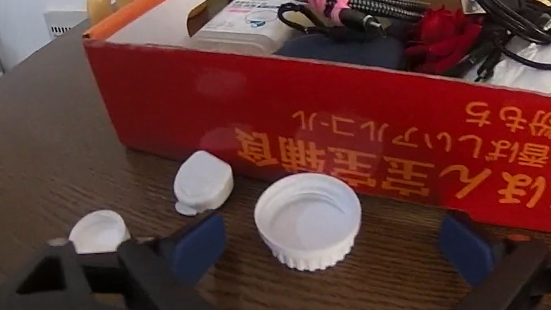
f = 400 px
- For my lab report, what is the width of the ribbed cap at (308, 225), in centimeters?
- 4.1cm
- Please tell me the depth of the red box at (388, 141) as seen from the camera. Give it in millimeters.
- 147mm
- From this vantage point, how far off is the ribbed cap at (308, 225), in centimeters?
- 15.1cm
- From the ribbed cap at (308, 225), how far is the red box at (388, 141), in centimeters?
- 4.4cm
